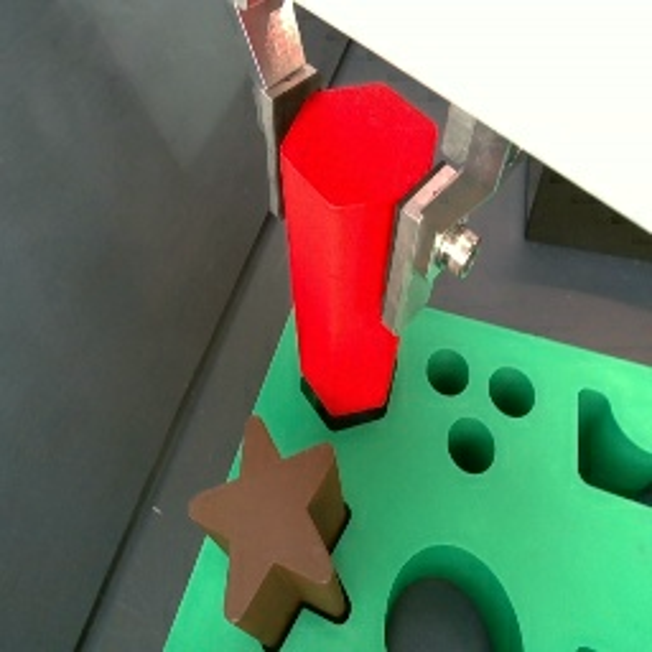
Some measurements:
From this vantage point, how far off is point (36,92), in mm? ~248 millimetres.
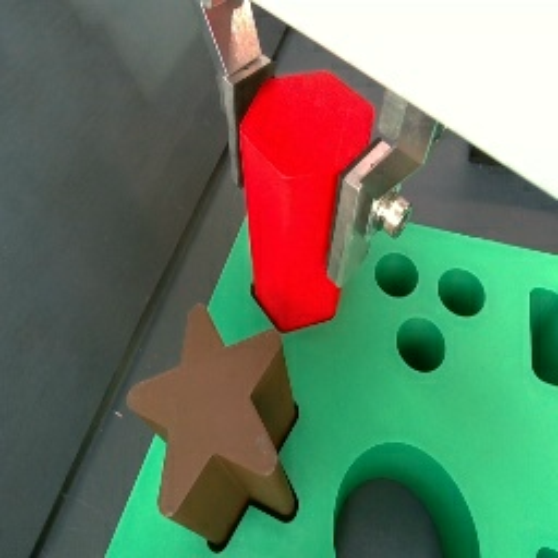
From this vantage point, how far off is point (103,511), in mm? ~198 millimetres.
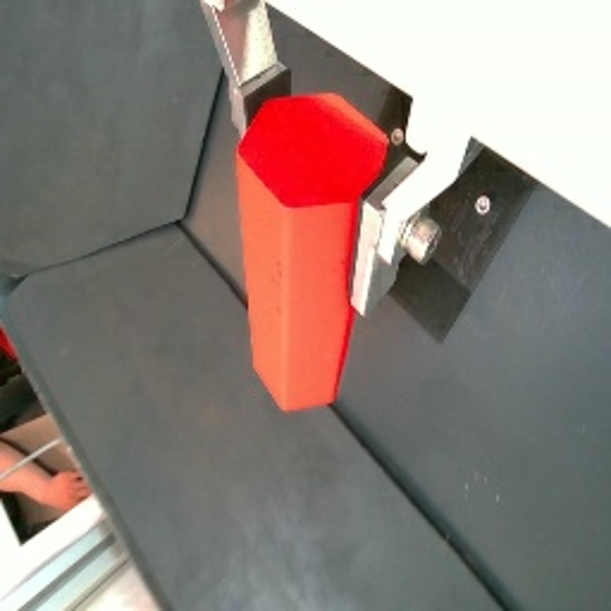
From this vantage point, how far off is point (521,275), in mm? ~270 millimetres.
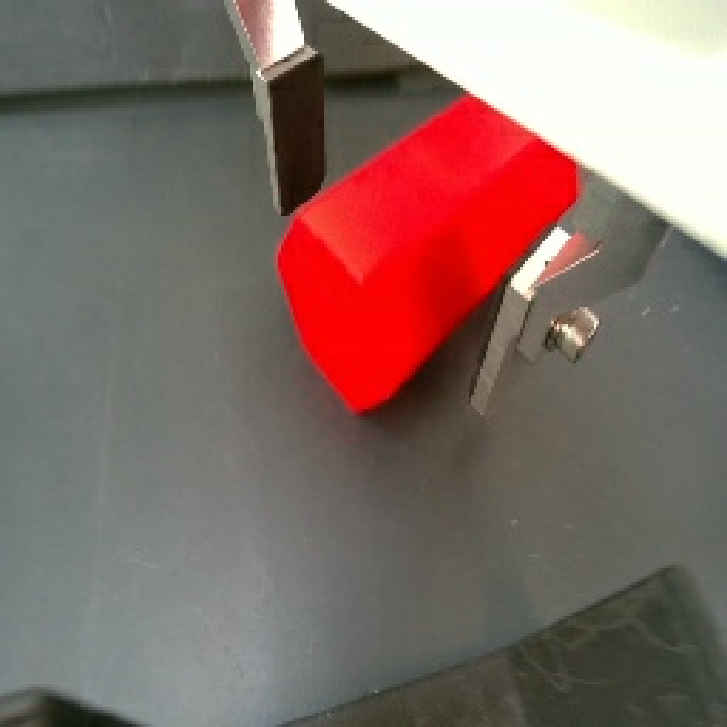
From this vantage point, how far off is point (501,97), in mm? ~77 millimetres.
